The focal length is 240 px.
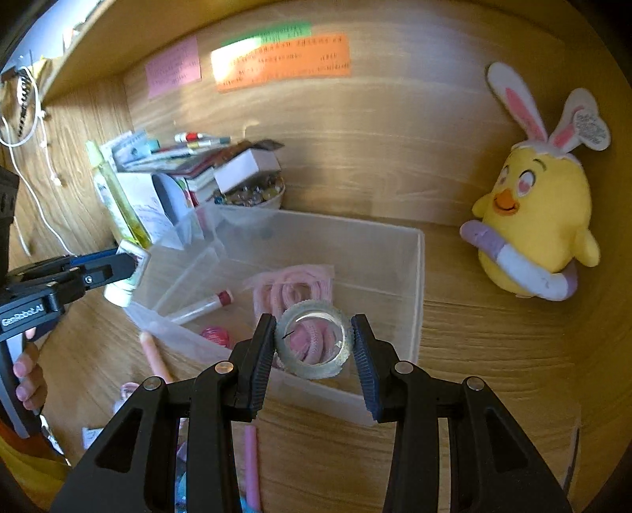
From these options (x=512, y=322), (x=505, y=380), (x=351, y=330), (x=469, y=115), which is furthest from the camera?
(x=469, y=115)

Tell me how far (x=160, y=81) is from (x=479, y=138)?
1.752 feet

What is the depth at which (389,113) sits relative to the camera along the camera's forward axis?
262 millimetres

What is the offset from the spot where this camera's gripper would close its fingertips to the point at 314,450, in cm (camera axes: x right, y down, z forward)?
(0.1, 10.1, 1.0)

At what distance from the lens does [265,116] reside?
31.3cm

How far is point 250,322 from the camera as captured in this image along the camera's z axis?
229 millimetres

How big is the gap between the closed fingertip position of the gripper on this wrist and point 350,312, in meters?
0.111

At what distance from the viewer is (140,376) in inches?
7.26

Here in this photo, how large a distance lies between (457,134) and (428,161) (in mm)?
58

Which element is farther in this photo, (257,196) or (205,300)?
(257,196)

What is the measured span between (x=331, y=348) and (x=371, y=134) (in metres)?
0.269

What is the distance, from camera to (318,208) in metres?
0.386

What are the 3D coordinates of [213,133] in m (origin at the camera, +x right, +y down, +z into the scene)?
(-0.166, -0.220, 0.352)

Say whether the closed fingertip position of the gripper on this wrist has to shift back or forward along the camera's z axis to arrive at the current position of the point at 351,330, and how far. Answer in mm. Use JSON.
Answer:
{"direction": "back", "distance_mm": 22}

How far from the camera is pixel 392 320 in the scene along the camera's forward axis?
0.222m

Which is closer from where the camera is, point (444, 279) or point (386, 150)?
point (444, 279)

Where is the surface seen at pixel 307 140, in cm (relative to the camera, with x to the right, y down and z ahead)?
(-0.5, -17.5, 32.3)

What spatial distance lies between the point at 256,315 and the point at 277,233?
0.097 metres

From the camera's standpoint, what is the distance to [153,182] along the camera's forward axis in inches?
9.97

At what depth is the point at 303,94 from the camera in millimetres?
277

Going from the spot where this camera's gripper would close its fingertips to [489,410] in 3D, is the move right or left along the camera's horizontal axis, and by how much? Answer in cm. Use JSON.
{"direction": "right", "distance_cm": 5.3}

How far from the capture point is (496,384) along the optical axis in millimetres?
151

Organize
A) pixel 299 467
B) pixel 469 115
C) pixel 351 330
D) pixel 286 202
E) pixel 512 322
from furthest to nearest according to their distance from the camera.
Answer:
pixel 286 202
pixel 469 115
pixel 512 322
pixel 299 467
pixel 351 330

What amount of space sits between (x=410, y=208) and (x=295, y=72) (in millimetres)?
259

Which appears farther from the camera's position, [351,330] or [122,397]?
[122,397]

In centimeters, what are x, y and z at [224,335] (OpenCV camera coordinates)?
(-8.0, 6.7, 20.9)
